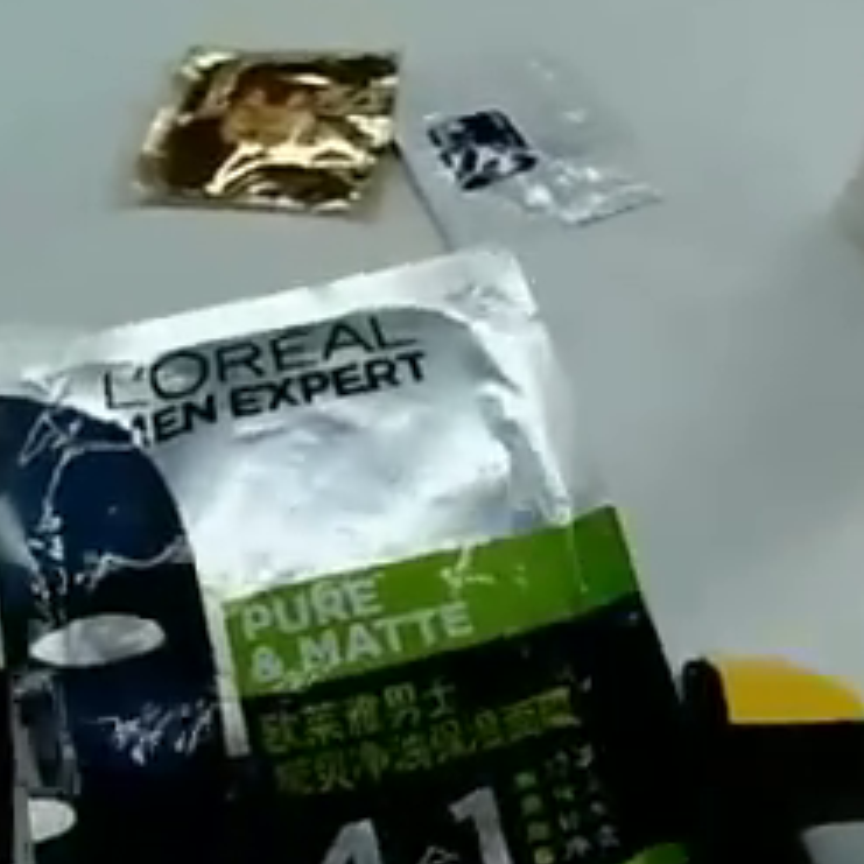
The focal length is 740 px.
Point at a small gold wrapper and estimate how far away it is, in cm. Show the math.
Position in the image: (264, 131)
Endpoints: (152, 128), (390, 133)
Size in pixels = √((390 - 152)² + (133 - 128)²) = 238 px
Physical size ≈ 6.5 cm
Depth = focal length · physical size / size in pixels = 740 · 6.5 / 238 = 20.2 cm
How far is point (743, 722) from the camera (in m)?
0.082
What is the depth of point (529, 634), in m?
0.121
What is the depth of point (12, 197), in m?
0.182
